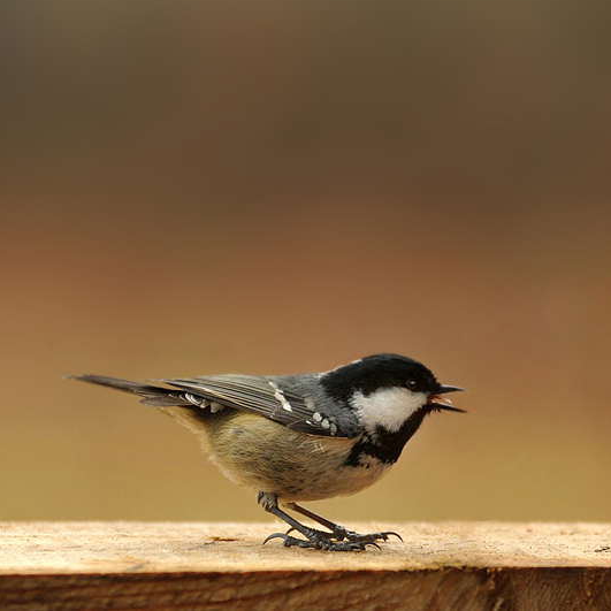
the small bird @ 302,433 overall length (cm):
10.9
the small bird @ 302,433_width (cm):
4.8
